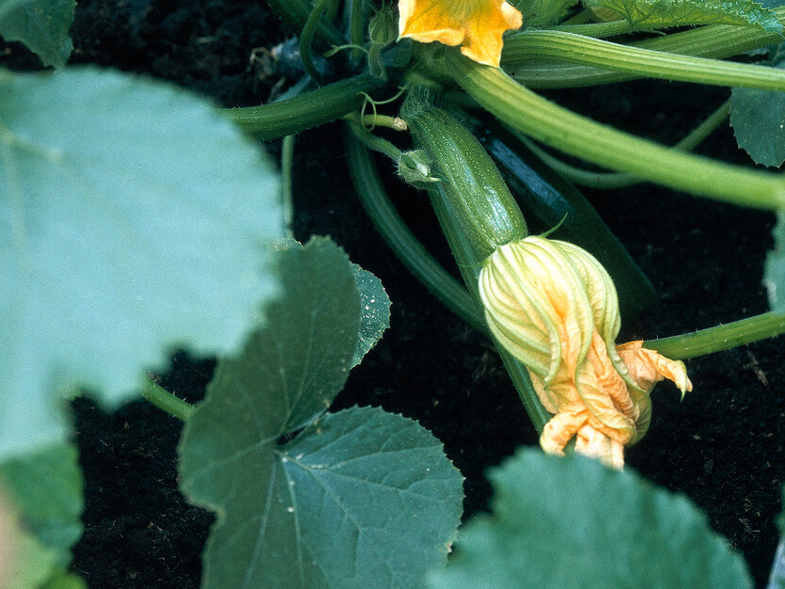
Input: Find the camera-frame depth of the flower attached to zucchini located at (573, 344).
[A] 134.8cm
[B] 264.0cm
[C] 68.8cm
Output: C
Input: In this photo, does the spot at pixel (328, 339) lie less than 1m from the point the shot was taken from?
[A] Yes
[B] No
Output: A
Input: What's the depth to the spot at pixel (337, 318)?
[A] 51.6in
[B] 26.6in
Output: B
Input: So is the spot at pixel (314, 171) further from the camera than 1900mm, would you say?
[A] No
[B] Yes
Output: A
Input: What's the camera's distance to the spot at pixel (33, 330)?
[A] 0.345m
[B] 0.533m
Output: B
